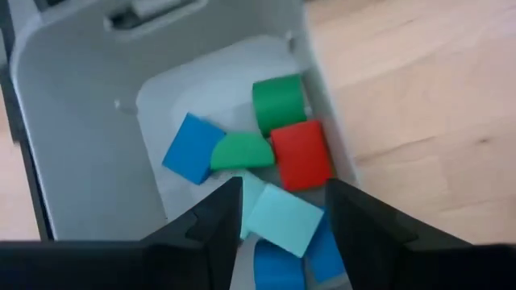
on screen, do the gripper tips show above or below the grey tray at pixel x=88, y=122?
The gripper tips appear below the grey tray at pixel x=88, y=122 in the picture.

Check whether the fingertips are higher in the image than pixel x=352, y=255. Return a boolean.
True.

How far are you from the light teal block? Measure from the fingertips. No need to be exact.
Around 41 millimetres to the light teal block.

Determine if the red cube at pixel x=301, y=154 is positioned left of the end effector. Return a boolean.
false

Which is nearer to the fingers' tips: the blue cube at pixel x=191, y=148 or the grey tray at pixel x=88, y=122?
The blue cube sits closer.

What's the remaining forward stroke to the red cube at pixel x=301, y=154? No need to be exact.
Still 43 millimetres.

